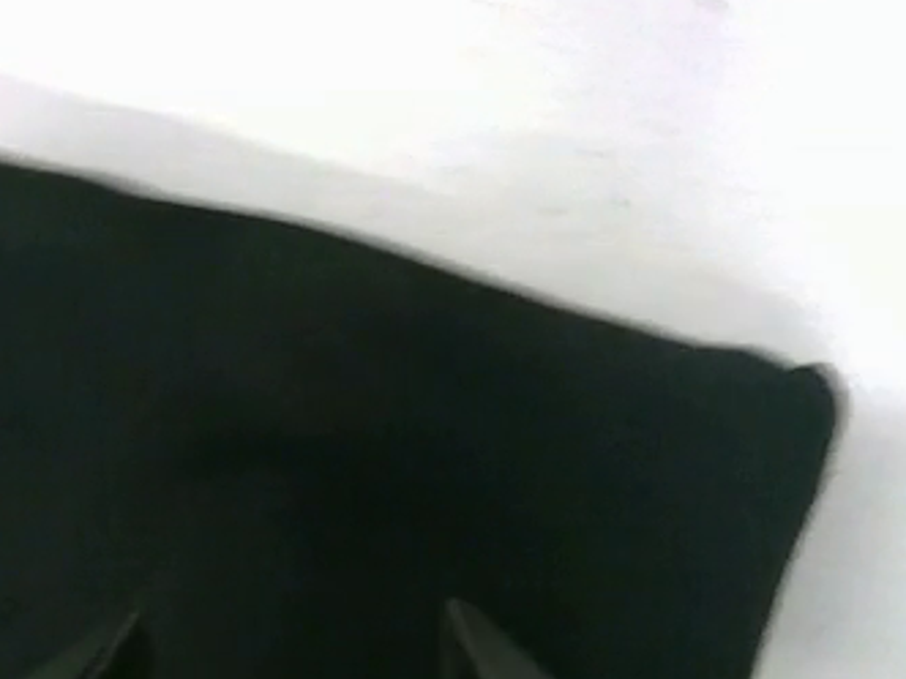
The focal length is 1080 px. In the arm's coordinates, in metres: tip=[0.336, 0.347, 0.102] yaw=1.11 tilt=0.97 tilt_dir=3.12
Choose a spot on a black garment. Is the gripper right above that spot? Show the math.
Black garment: at (285, 434)
Where the gripper would land: (450, 592)
Gap right in the image: about -0.030 m
Gap up in the image: about 0.029 m
Image right, in the arm's axes = (cos(yaw), sin(yaw)) = (cos(1.11), sin(1.11)) = (0.445, 0.896)
Image up, in the arm's axes = (-sin(yaw), cos(yaw)) = (-0.896, 0.445)
Move = gap right * image right + gap up * image up = -0.030 * (0.445, 0.896) + 0.029 * (-0.896, 0.445) = (-0.039, -0.014) m
Goal = tip + move = (0.336, 0.347) + (-0.039, -0.014) = (0.297, 0.333) m
Length of the move = sqrt((-0.039)^2 + (-0.014)^2) = 0.041 m
Lined up (within 0.02 m)? 0.041 >= 0.02, so no
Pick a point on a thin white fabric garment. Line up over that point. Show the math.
Thin white fabric garment: at (806, 94)
Where the gripper would land: (450, 592)
Gap right in the image: about 0.057 m
Gap up in the image: about 0.082 m
Image right, in the arm's axes = (cos(yaw), sin(yaw)) = (cos(1.11), sin(1.11)) = (0.445, 0.896)
Image up, in the arm's axes = (-sin(yaw), cos(yaw)) = (-0.896, 0.445)
Move = gap right * image right + gap up * image up = 0.057 * (0.445, 0.896) + 0.082 * (-0.896, 0.445) = (-0.048, 0.088) m
Goal = tip + move = (0.336, 0.347) + (-0.048, 0.088) = (0.288, 0.435) m
Length of the move = sqrt((-0.048)^2 + 0.088^2) = 0.100 m
Lined up to begin with (within 0.02 m)? 0.100 >= 0.02, so no
